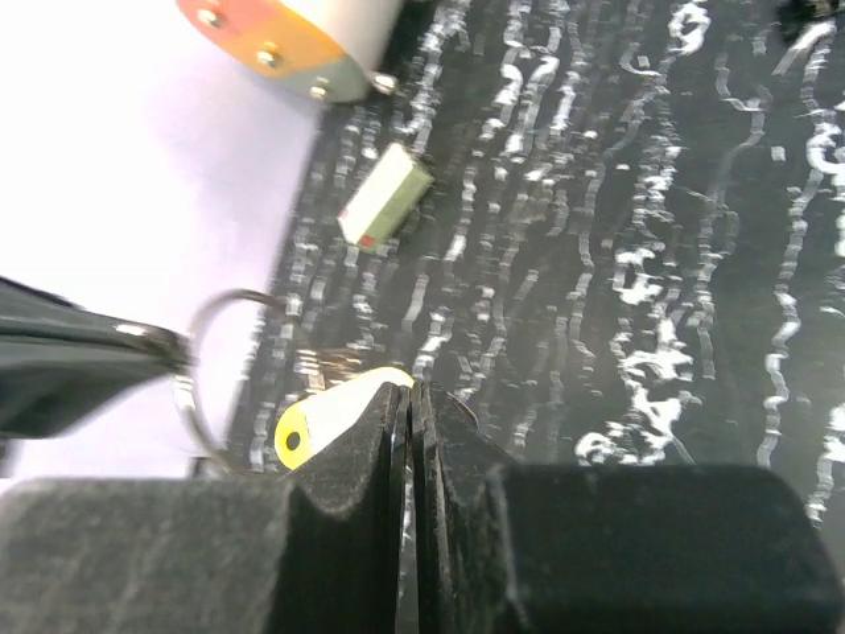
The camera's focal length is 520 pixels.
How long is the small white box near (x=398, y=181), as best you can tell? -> 0.113 m.
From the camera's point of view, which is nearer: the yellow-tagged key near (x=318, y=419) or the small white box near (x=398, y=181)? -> The yellow-tagged key.
